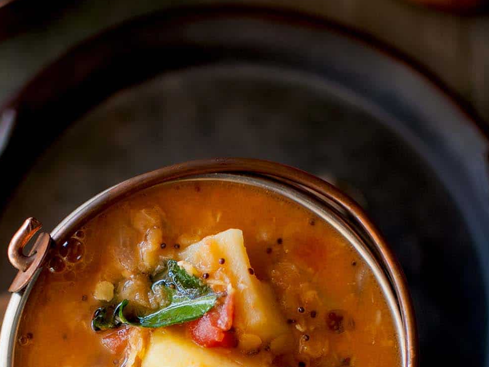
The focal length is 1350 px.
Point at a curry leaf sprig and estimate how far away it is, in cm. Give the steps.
Location: (175, 297)
Edge pixels: (92, 325), (211, 287)
Size in the image = √((211 − 92)² + (325 − 287)²) = 125 px
Actual size ≈ 3.9 cm
Depth = focal length × actual size ÷ size in the image = 1350 × 3.9 ÷ 125 = 42.1 cm
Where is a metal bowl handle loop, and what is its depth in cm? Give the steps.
Location: (24, 258)
Edge pixels: (17, 292), (36, 219)
Size in the image = √((36 − 17)² + (292 − 219)²) = 75 px
Actual size ≈ 2.4 cm
Depth = focal length × actual size ÷ size in the image = 1350 × 2.4 ÷ 75 = 43.2 cm
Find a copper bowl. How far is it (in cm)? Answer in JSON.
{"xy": [335, 217], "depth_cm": 43.4}
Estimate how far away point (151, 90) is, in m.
0.555
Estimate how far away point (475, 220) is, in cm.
54.5
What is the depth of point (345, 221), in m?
0.436
